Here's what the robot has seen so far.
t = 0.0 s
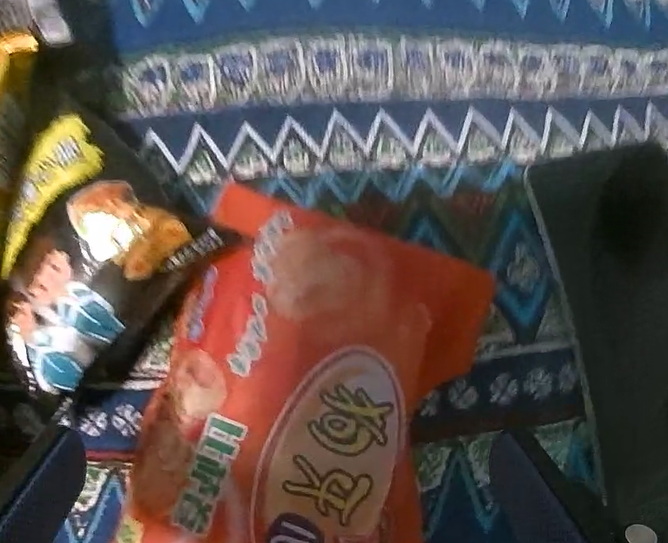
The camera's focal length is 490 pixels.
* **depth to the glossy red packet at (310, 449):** 12.1 centimetres
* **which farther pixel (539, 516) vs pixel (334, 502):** pixel (334, 502)
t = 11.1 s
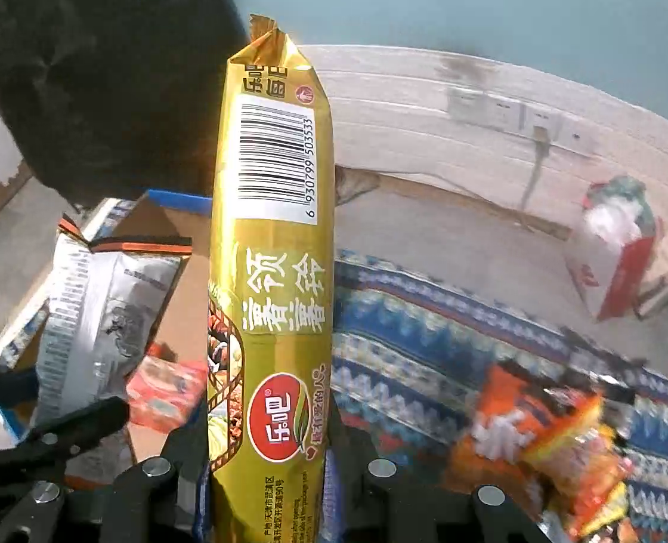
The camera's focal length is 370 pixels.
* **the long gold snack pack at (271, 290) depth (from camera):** 8.3 centimetres
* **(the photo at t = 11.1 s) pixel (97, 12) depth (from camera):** 45.4 centimetres
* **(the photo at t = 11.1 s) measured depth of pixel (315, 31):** 73.3 centimetres
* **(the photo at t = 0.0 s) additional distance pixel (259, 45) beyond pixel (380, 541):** 6.2 centimetres
